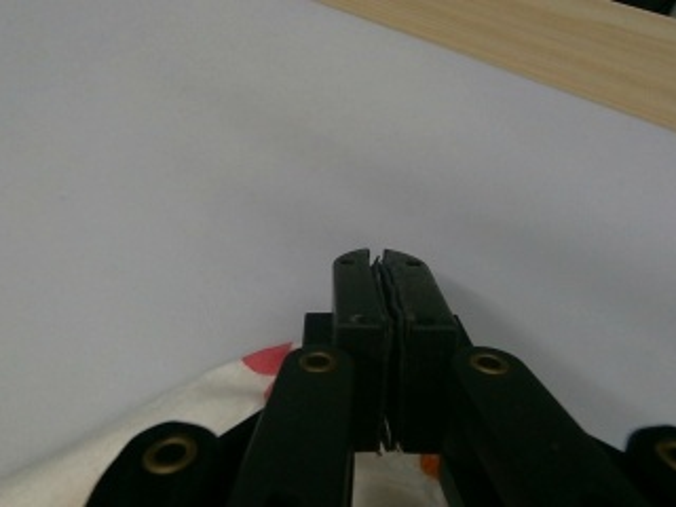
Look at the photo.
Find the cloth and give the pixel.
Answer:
column 212, row 398
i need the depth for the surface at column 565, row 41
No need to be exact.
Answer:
211 millimeters
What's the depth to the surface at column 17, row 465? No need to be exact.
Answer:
112 millimeters
